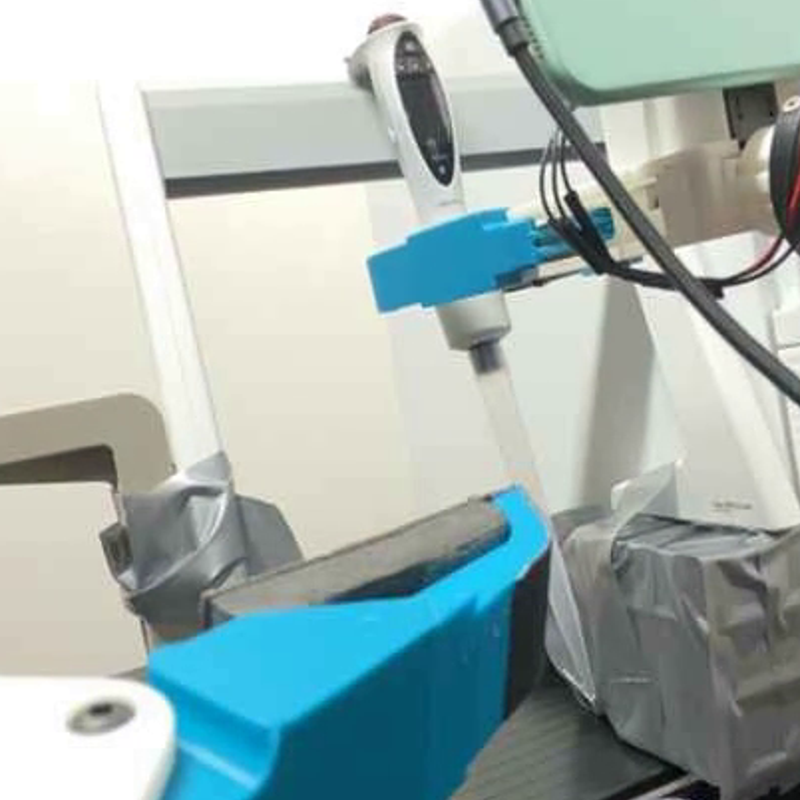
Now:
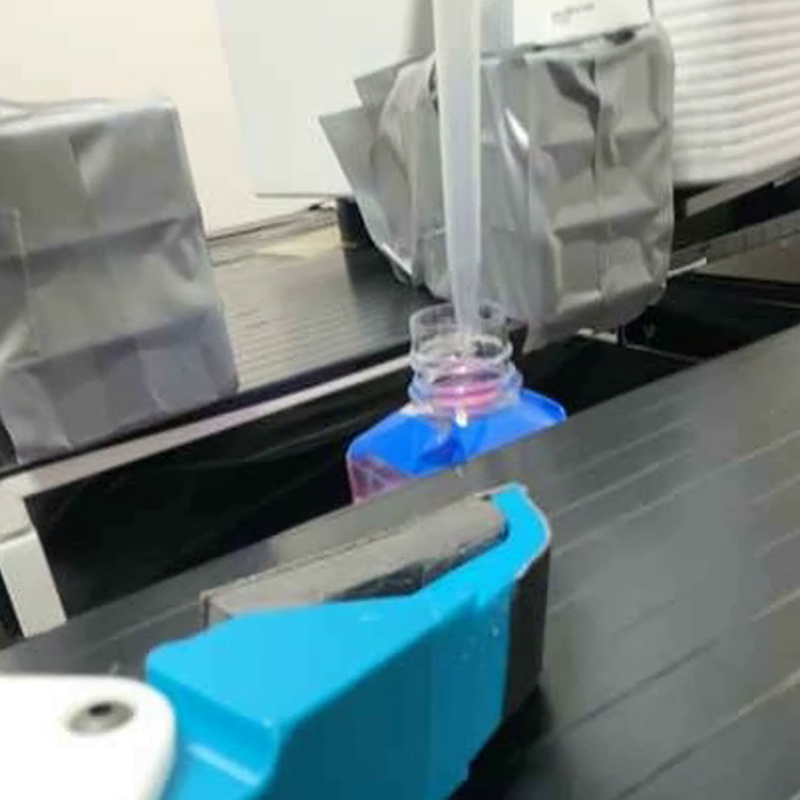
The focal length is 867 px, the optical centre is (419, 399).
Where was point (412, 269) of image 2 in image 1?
[594, 700]
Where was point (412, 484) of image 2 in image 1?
out of view
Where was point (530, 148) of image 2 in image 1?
[710, 633]
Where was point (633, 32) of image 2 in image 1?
[789, 529]
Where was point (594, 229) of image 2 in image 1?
[773, 695]
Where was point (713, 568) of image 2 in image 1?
out of view
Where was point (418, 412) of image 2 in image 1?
out of view
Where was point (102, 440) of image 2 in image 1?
out of view
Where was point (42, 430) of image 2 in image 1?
out of view
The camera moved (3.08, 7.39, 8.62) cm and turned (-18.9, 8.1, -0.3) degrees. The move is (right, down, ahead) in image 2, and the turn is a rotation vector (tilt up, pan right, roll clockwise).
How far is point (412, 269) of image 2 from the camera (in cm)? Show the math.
In image 1: (594, 700)
Lens distortion: small
Without the rotation = (594, 700) rotated by (18.9, -8.1, 0.3) degrees = (461, 400)
Disparity in y = 400 - 269 = 131 px
Pixels from centre = 400 - 399 = 1 px
Depth = (focal length × move down - pixels from centre × move ahead) / disparity = (867 × 7.39 - 1 × 8.62) / 131 = (6407.13 - 8.62) / 131 = 6398.51 / 131 = 48.8 cm
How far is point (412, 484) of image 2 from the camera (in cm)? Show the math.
In image 1: out of view, so can't triangulate
Depth by eye ≈ 26.1 cm
